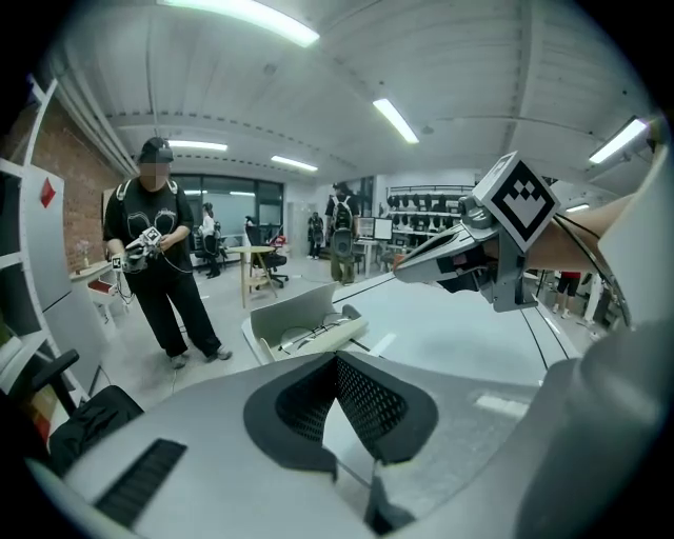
A straight line from the surface at <415, 321> to the surface at <323, 266> would be 12.5 feet long.
The real-world distance between the surface at <333, 275> and the surface at <467, 361> is approximately 9.5 feet.
From the camera's viewpoint, the closer of the surface at <467, 361> and the surface at <333, 275> is the surface at <467, 361>.
Of the surface at <415, 321> and the surface at <381, 351>, the one farther from the camera is the surface at <415, 321>.
Along the camera's viewing axis, the surface at <323, 266> is 13.3 feet out.
The depth of the surface at <238, 206> is 13.5 feet.
